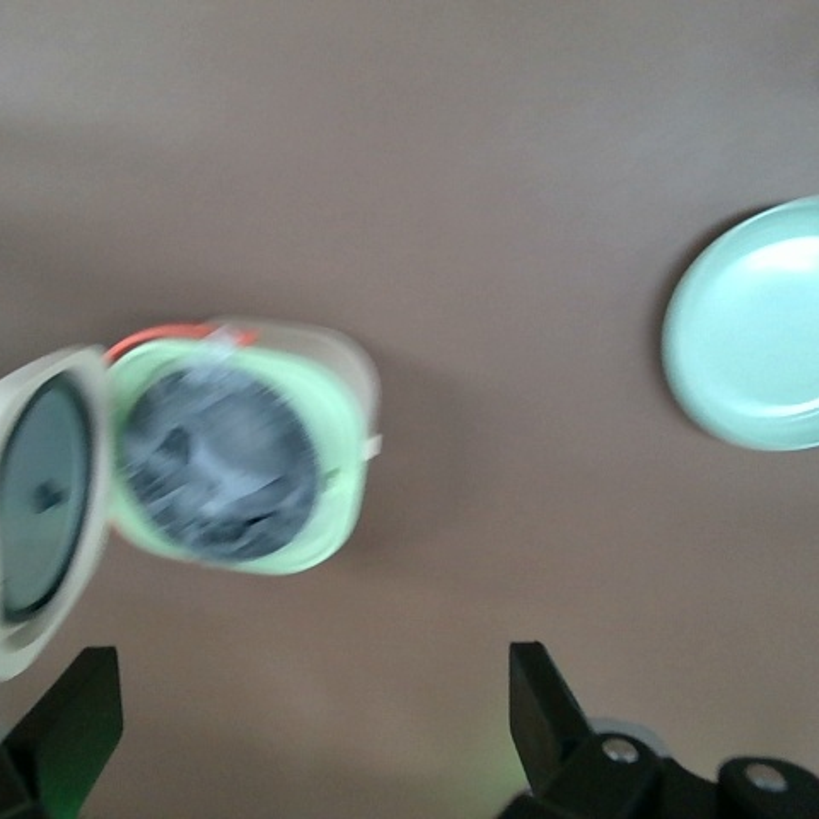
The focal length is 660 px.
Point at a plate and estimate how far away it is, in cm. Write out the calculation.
Pixel: (790, 316)
Edge pixels: (780, 205), (780, 449)
Apparent span = 449 - 205 = 244 px
Actual span ≈ 19.9 cm
Depth = focal length × actual span / apparent span = 660 × 19.9 / 244 = 53.8 cm
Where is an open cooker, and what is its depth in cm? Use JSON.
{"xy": [236, 453], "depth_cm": 43.2}
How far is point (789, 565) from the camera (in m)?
0.595
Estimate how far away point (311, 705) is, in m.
0.707
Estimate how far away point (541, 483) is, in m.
0.604
